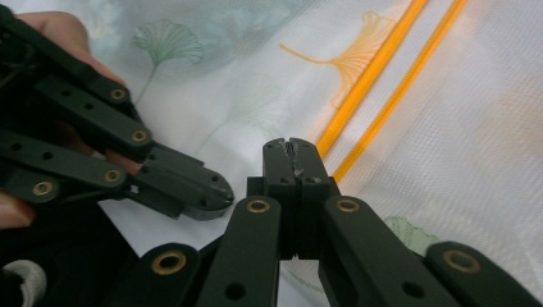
Taking depth into account, the surface at (307, 257) and the surface at (333, 206) are 0.8 in apart.
Between the surface at (94, 192) and the surface at (150, 247), the object deeper in the scene is the surface at (150, 247).
The photo places the surface at (333, 206) at a depth of 2.8 in.
The photo places the surface at (474, 216) at a depth of 3.8 in.
From the camera's viewpoint, the farther of the surface at (131, 143) and the surface at (307, 257) is the surface at (131, 143).
